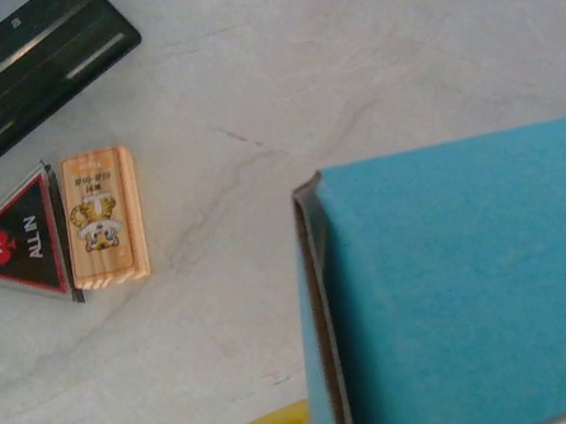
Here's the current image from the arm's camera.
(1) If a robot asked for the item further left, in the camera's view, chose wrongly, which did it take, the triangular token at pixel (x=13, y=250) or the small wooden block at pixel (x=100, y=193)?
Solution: The small wooden block.
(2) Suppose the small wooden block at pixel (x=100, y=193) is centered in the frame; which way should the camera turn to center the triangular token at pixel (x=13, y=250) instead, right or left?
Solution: Left.
